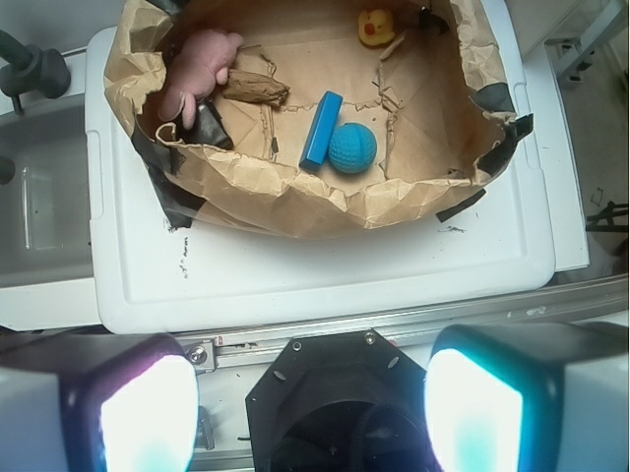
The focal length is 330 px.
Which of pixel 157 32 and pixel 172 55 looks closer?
pixel 157 32

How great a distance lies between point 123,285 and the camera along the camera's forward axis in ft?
0.927

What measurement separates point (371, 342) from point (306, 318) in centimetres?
5.7

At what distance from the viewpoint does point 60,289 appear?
28.6cm

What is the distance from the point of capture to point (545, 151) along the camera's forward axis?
281mm

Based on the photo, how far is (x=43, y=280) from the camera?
28.7cm

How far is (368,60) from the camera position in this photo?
0.947 feet

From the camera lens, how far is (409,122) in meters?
0.285

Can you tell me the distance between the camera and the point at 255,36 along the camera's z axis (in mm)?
287

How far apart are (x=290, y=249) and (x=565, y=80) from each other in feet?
1.022

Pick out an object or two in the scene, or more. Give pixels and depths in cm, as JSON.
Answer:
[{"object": "blue block", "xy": [322, 129], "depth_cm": 26.2}, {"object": "teal ball", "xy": [351, 147], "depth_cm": 25.5}, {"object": "paper bin", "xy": [296, 192], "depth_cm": 16.8}]

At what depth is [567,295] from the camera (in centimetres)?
27.4

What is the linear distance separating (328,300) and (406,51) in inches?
9.23

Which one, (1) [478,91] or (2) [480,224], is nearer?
(1) [478,91]

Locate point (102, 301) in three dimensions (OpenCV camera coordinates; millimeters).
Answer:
(-175, 54, 282)

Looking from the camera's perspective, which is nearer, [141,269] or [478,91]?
[478,91]

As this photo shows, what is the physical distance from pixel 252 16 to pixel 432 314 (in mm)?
306

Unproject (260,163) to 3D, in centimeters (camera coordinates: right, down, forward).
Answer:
(-2.0, -4.1, 17.1)
